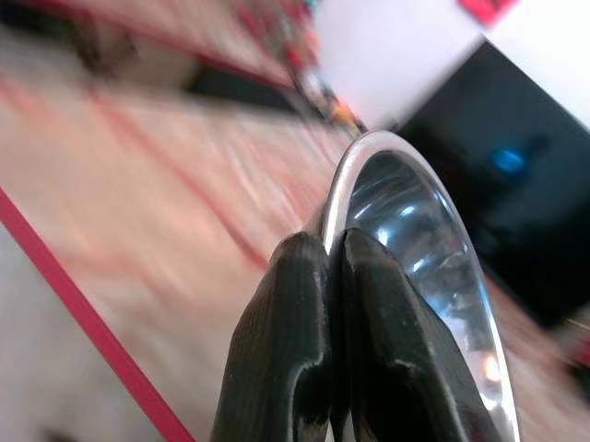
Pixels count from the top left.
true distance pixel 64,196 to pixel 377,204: 19 centimetres.
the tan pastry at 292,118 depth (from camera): No tan pastry visible.
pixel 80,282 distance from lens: 19 centimetres.
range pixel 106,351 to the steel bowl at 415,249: 16 centimetres.
